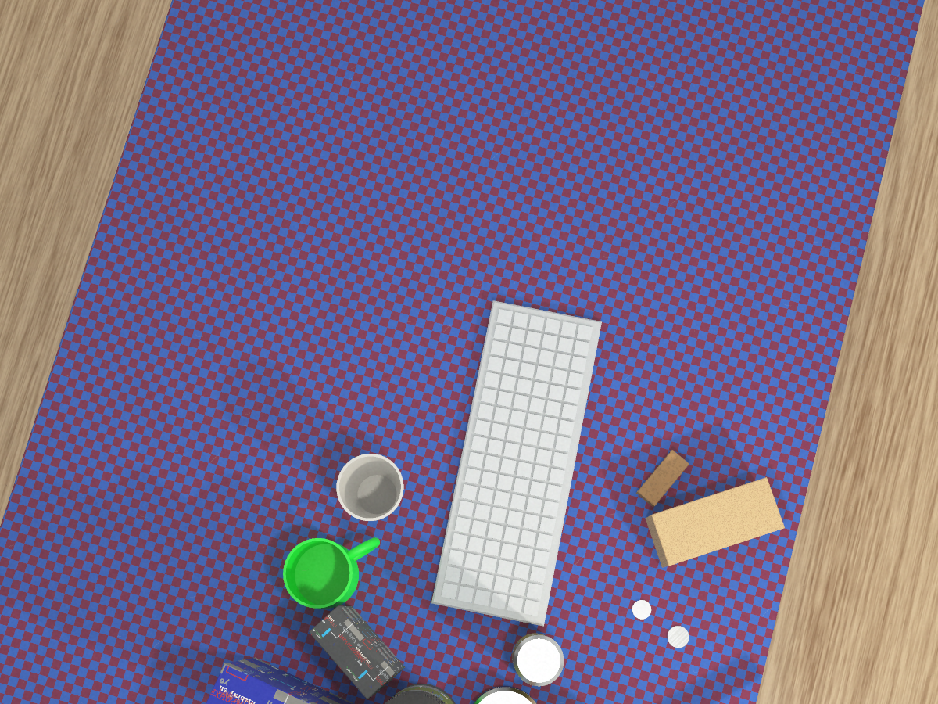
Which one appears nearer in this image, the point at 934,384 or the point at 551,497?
the point at 551,497

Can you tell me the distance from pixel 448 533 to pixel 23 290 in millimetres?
1152

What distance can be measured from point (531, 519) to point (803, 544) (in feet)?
2.927

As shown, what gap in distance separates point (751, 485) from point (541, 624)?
0.284 meters

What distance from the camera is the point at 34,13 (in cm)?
265.2

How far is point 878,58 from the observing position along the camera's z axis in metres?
1.838

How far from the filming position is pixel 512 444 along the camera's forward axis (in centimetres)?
174.8

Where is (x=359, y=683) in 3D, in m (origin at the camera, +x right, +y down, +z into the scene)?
(-0.112, 0.340, 1.558)

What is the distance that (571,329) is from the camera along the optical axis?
1769 mm

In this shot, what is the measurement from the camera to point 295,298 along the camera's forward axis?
5.899 ft

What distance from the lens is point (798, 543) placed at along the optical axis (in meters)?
2.478

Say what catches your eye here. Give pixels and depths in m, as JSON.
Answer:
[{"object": "cup", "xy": [370, 487], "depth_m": 1.755}, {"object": "coin", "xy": [641, 609], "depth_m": 1.728}]

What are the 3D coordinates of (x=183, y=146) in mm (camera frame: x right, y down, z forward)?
(-345, -248, 1832)

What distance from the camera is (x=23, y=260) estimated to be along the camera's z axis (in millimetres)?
2578

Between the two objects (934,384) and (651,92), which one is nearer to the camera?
(651,92)

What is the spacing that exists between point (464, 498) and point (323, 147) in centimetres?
45.8

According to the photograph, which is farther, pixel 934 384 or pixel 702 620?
pixel 934 384

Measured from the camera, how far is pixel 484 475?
174.2cm
